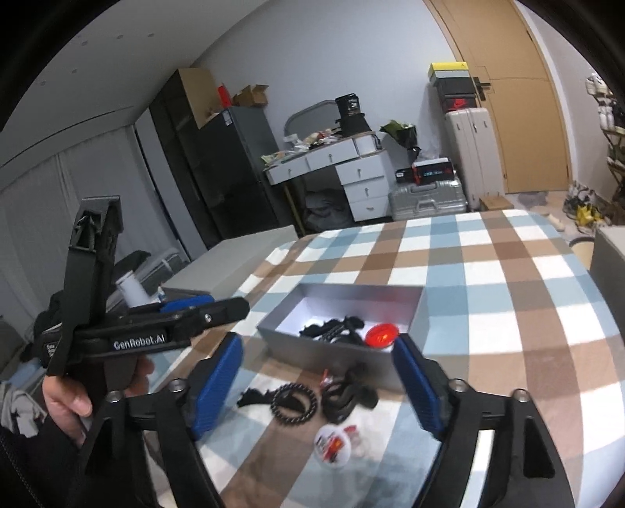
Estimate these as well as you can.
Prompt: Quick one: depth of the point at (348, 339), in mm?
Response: Roughly 257 mm.

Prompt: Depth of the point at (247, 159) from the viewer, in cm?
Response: Roughly 184.9 cm.

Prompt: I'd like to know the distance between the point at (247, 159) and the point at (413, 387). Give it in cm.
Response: Roughly 213.9 cm.

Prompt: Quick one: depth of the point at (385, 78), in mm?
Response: Roughly 1444 mm.

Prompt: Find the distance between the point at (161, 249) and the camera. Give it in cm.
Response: Roughly 287.6 cm.

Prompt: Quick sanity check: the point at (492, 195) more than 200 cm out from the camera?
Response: No.

